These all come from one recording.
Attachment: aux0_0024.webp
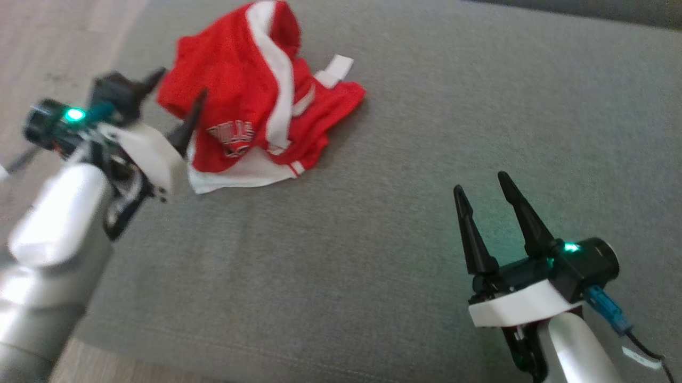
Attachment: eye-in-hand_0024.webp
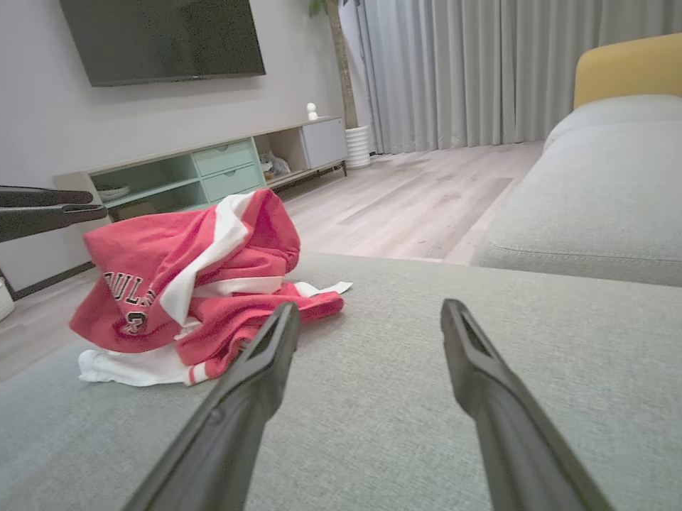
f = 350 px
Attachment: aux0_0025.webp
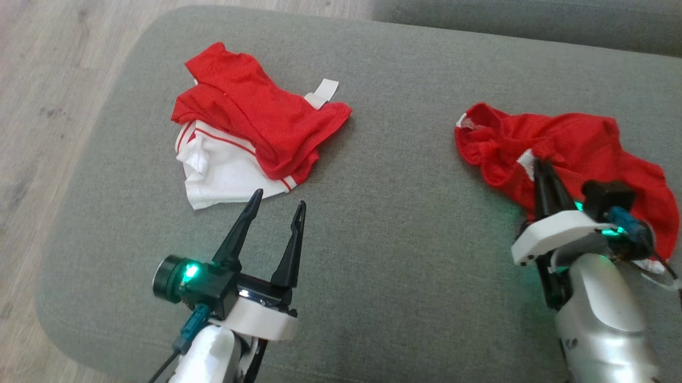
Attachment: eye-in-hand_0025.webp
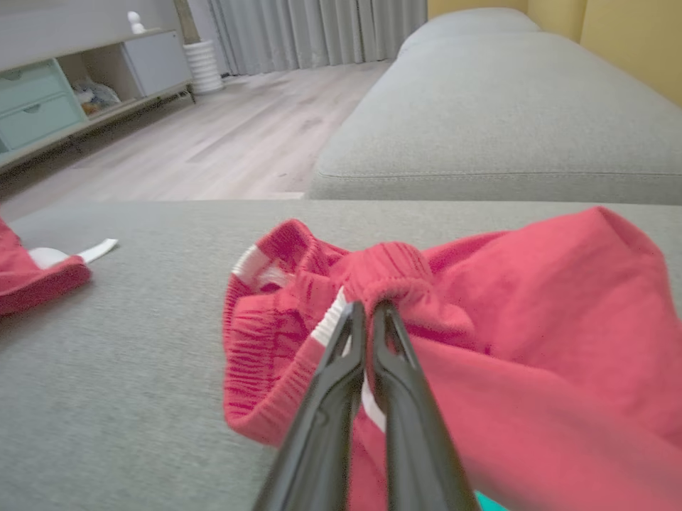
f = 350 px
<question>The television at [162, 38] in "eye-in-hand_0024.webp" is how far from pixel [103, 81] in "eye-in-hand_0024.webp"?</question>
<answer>0.46 m.</answer>
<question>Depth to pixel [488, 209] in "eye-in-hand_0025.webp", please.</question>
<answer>0.28 m.</answer>
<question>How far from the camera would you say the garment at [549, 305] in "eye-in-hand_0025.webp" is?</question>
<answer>0.11 m.</answer>
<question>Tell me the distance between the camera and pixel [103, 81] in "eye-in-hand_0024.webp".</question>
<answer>1.95 m.</answer>
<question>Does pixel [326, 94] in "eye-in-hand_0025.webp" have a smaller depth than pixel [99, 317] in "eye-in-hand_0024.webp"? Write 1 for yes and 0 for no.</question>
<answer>0</answer>
